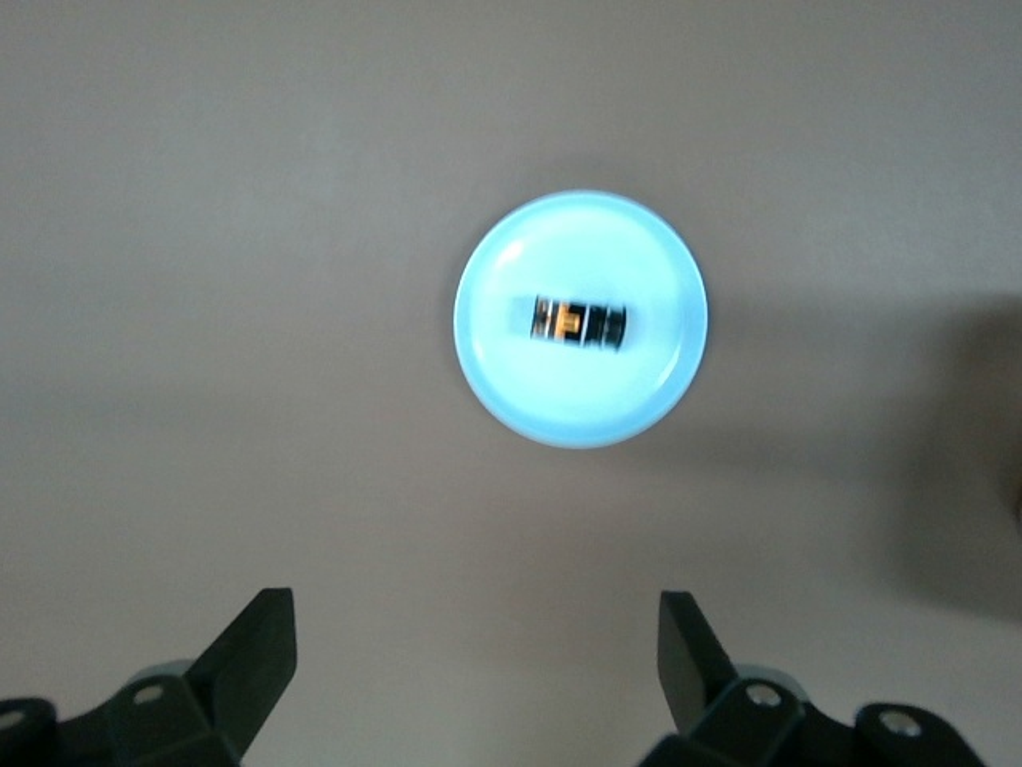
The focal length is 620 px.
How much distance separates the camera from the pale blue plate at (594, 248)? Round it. Its depth is about 45 centimeters.
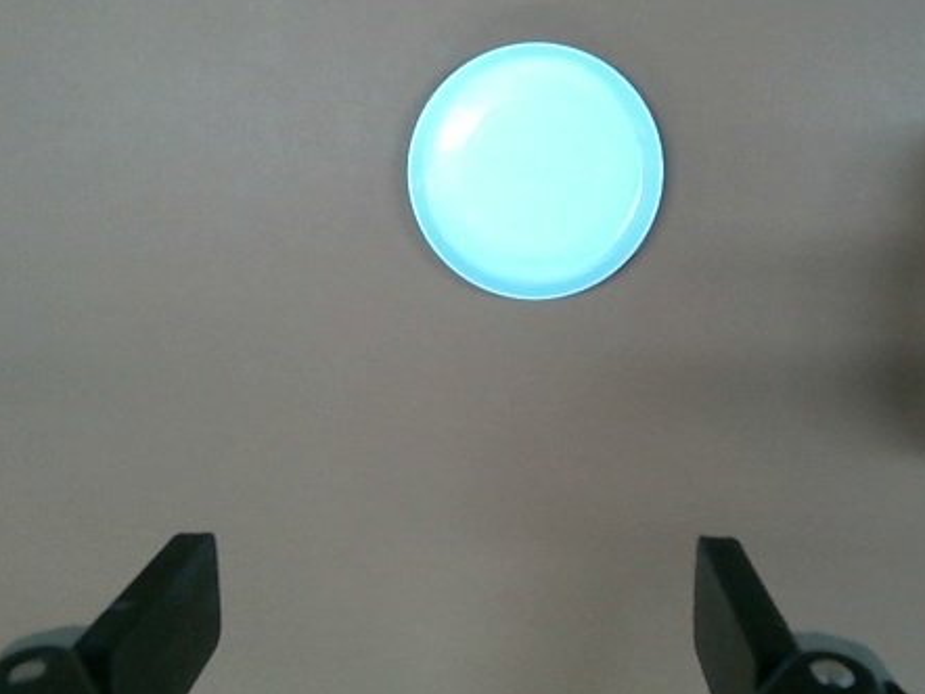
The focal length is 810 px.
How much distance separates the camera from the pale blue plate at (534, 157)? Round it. Its depth is about 60 centimeters.
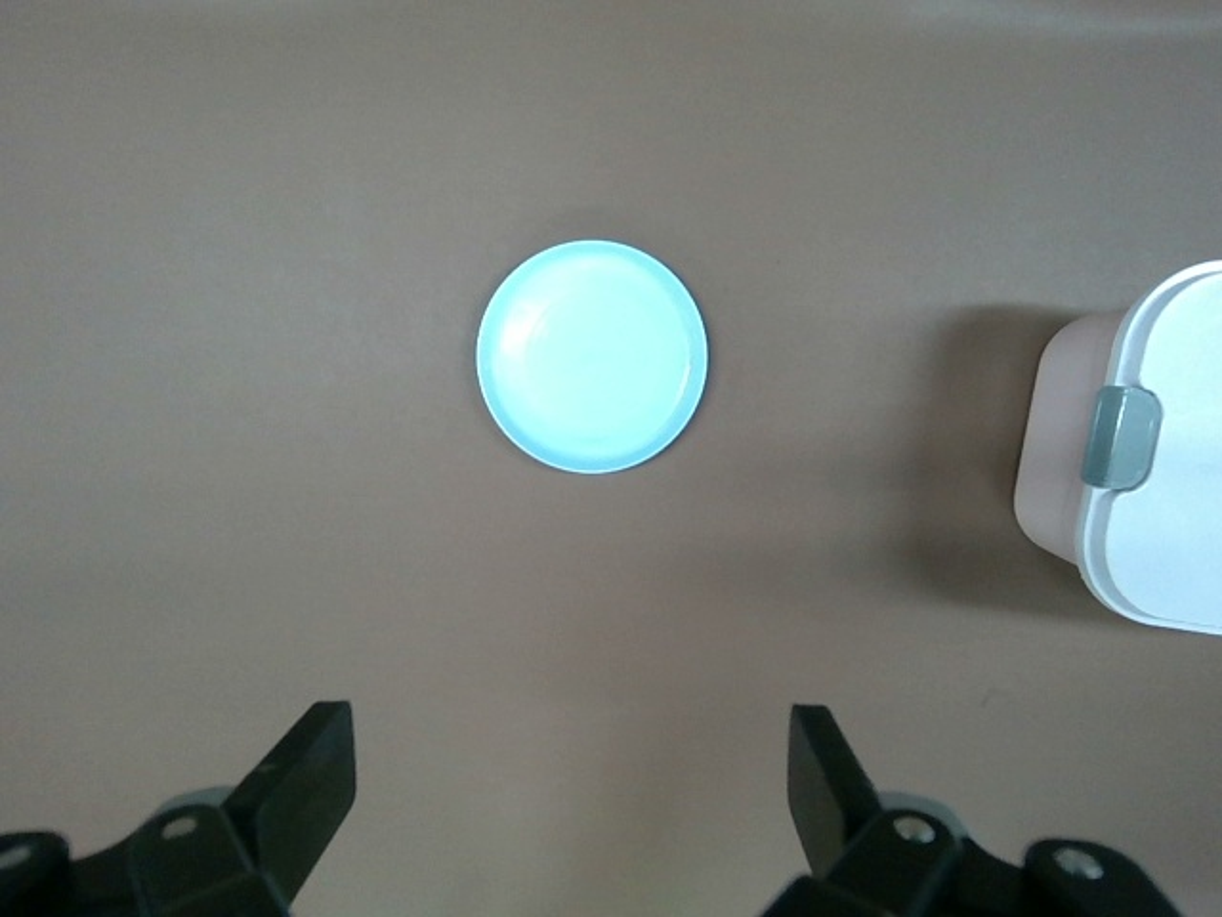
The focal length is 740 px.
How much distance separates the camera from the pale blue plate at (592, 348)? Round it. Its depth is about 61 centimeters.
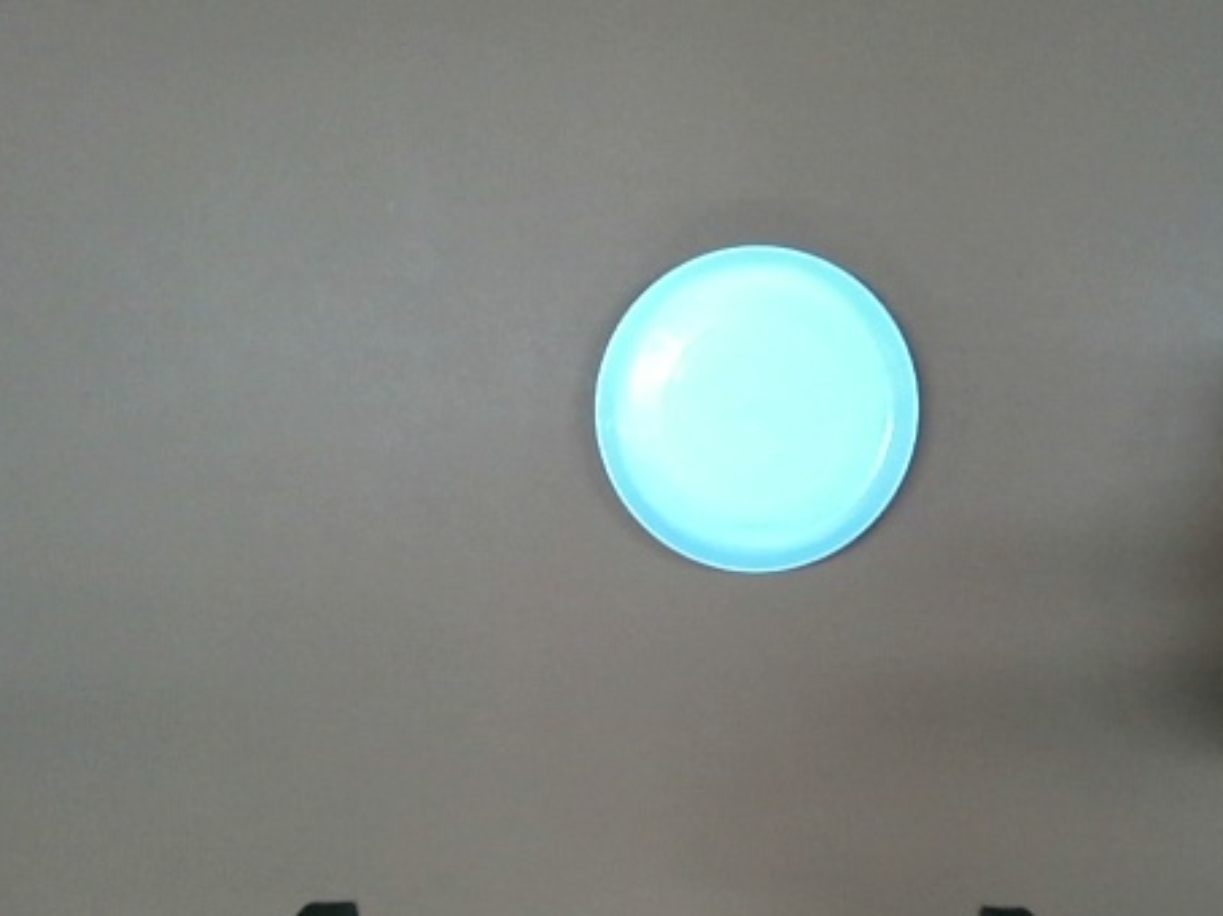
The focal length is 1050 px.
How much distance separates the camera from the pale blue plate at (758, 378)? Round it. Its depth is about 61 centimeters.
